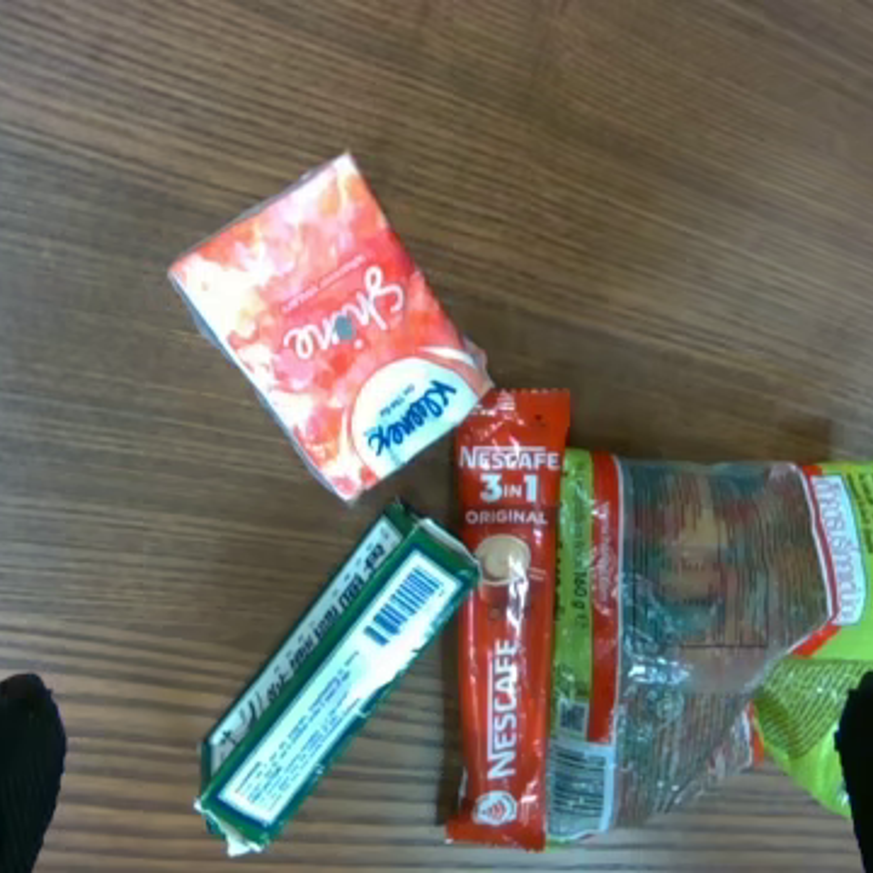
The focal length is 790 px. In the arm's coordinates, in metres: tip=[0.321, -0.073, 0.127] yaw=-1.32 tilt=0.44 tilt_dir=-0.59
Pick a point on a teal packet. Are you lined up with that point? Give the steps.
Teal packet: at (294, 719)
Spot straight below the gripper: (292, 474)
Offset right in the image ≈ -0.005 m
Offset up in the image ≈ -0.060 m
Image right, in the arm's axes = (cos(yaw), sin(yaw)) = (cos(-1.32), sin(-1.32)) = (0.248, -0.969)
Image up, in the arm's axes = (-sin(yaw), cos(yaw)) = (0.969, 0.248)
Move = offset right × image right + offset up × image up = -0.005 × (0.248, -0.969) + (-0.060) × (0.969, 0.248) = (-0.059, -0.010) m
Target = tip + move = (0.321, -0.073) + (-0.059, -0.010) = (0.262, -0.083) m
Distance to move = √((-0.059)² + (-0.010)²) = 0.060 m
Lined up (within 0.02 m)? 0.060 ≥ 0.02, so no
